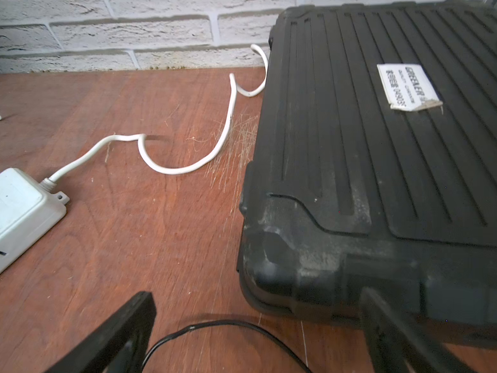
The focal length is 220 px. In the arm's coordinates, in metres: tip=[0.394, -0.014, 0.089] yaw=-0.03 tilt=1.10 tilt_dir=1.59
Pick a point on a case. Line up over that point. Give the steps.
Case: pixel (410, 158)
Going straight down, the gripper lands at: (272, 323)
Offset right in the image ≈ 0.097 m
Offset up in the image ≈ 0.081 m
Image right, in the arm's axes = (cos(yaw), sin(yaw)) = (cos(-0.03), sin(-0.03)) = (1.000, -0.030)
Image up, in the arm's axes = (-sin(yaw), cos(yaw)) = (0.030, 1.000)
Move = offset right × image right + offset up × image up = 0.097 × (1.000, -0.030) + 0.081 × (0.030, 1.000) = (0.099, 0.078) m
New position = tip + move = (0.394, -0.014) + (0.099, 0.078) = (0.493, 0.064) m
Distance to move = √(0.099² + 0.078²) = 0.126 m
Already lined up (within 0.02 m)? 0.126 ≥ 0.02, so no
